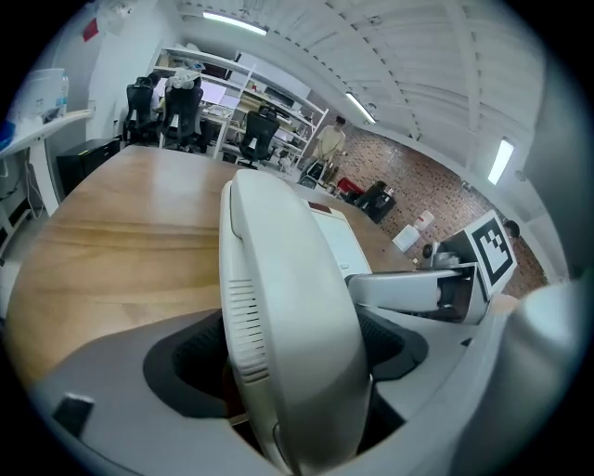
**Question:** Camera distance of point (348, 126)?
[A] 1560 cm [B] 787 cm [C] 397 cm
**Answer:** C

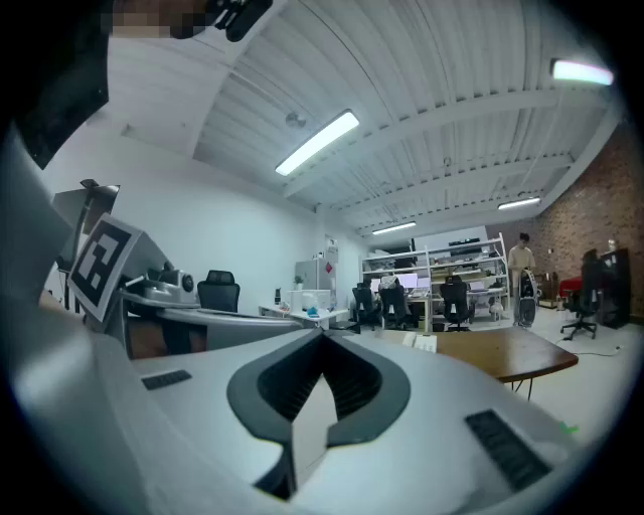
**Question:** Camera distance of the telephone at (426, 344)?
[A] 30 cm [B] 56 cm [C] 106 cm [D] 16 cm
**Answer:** B

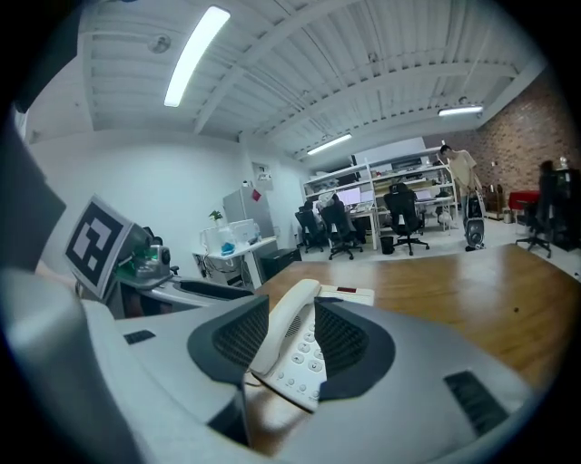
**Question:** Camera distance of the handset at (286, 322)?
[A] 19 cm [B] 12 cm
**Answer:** A

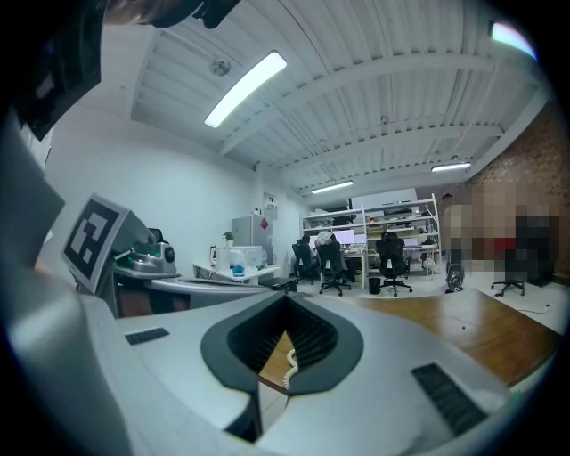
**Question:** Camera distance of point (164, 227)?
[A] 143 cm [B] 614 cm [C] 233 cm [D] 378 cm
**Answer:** A

